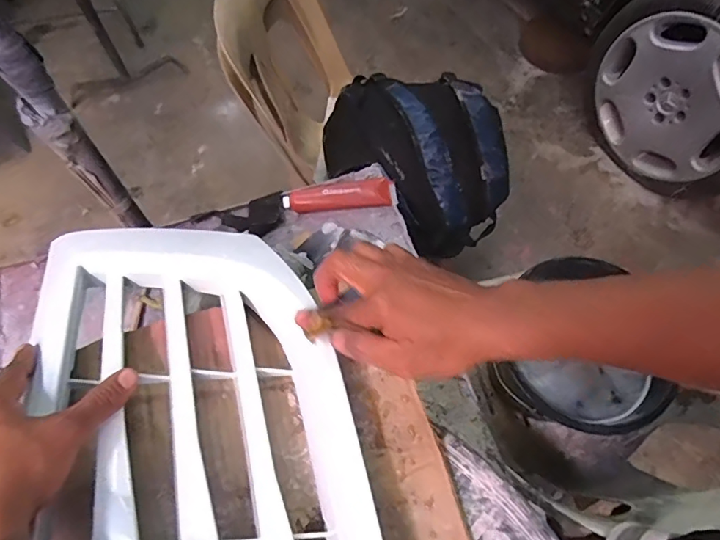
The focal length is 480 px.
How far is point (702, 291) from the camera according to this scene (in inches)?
11.44

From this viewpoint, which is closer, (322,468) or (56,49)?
(322,468)

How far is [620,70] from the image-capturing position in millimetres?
1464

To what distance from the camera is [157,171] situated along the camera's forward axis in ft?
5.09

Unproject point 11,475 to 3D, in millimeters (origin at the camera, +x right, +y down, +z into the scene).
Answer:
(-194, 114, 268)

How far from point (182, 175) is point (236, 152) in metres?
0.25

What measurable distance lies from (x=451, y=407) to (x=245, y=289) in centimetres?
33.4

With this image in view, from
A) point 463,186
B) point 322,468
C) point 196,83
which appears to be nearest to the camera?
point 322,468

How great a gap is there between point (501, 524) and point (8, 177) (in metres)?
1.88

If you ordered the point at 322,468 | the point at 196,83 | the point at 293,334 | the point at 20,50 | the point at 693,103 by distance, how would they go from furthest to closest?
the point at 196,83
the point at 693,103
the point at 20,50
the point at 293,334
the point at 322,468

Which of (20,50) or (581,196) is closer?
(20,50)

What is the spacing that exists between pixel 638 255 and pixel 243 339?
1391mm

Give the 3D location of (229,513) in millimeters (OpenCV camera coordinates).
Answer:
(-104, 194, 383)

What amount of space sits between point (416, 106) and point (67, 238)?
2.345ft

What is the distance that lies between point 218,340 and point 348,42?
67.80 inches

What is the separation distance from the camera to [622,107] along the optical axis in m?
1.51

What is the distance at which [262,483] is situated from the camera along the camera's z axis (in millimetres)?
340

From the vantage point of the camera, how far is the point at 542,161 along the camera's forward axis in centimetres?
159.5

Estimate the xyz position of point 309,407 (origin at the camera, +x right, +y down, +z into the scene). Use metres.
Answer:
(-0.042, 0.113, 0.395)

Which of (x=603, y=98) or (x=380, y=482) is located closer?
(x=380, y=482)

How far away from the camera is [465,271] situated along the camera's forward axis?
1.43m

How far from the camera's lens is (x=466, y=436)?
613 millimetres

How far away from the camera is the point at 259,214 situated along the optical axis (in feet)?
2.43
